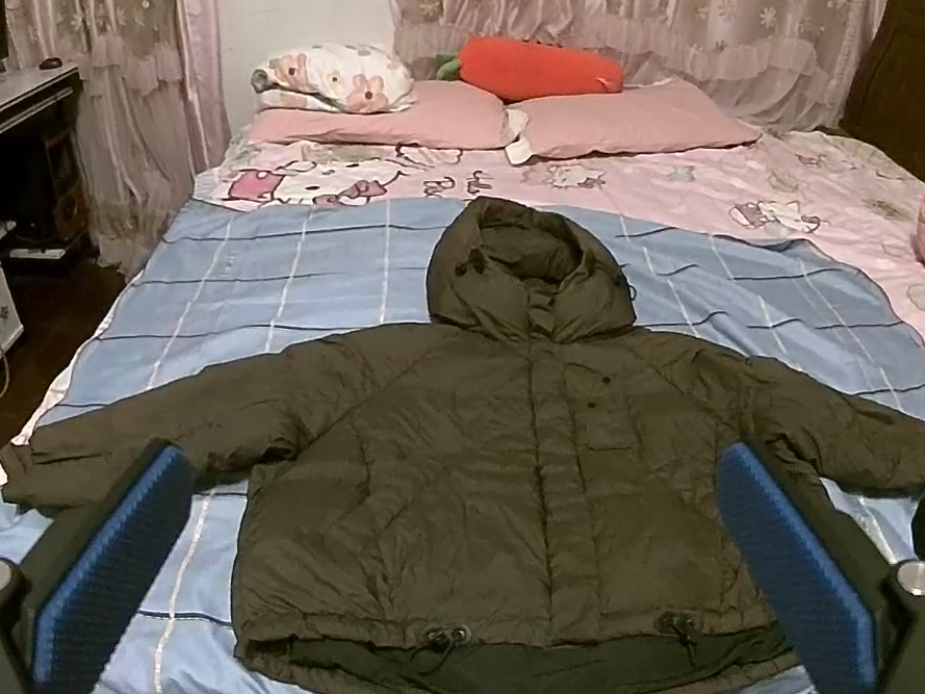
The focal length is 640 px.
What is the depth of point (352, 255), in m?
1.12
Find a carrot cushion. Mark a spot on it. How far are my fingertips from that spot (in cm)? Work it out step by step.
Where the fingertips would meet: at (451, 427), depth ≈ 13.1 cm
Carrot cushion: at (536, 69), depth ≈ 181.5 cm
Ahead = object depth - fingertip depth = 181.5 - 13.1 = 168.4 cm
Right of the fingertips ≈ 24.6 cm
Down from the fingertips ≈ -59.7 cm
Total distance = √(ahead² + right² + down²) = √(168.4² + 24.6² + (-59.7)²) = 180.4 cm
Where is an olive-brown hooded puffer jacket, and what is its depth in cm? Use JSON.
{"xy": [515, 464], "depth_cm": 68.7}
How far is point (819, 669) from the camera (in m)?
0.07
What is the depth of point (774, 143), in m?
1.75
